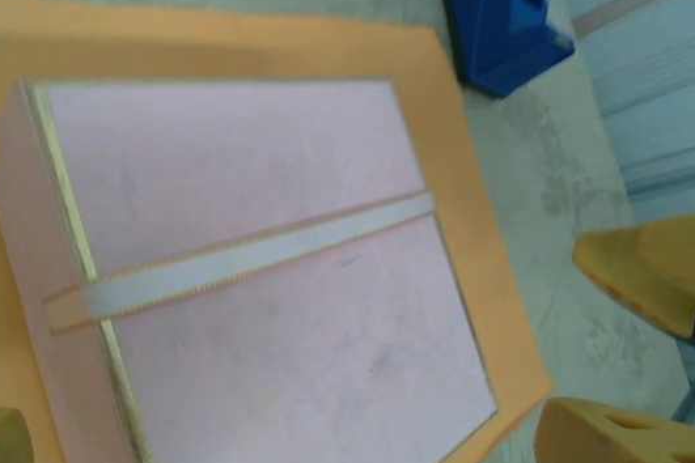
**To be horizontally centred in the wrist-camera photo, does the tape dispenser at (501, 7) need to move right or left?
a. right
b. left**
b

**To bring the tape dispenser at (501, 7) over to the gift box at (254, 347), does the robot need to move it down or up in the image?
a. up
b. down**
b

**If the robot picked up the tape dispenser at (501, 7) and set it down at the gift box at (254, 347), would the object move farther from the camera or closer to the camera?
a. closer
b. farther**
a

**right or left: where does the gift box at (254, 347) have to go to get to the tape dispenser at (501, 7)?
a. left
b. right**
b

